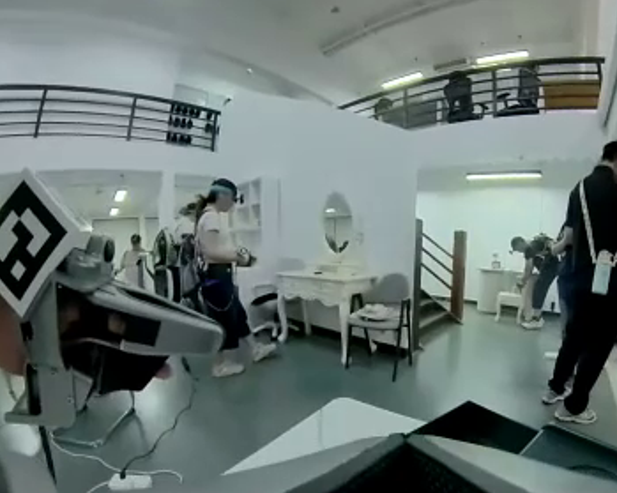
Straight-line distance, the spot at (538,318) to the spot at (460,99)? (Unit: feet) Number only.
11.8
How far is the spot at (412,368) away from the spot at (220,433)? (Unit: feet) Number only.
5.2
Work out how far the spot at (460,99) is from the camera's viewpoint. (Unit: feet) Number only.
11.8
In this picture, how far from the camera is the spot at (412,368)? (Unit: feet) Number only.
6.6
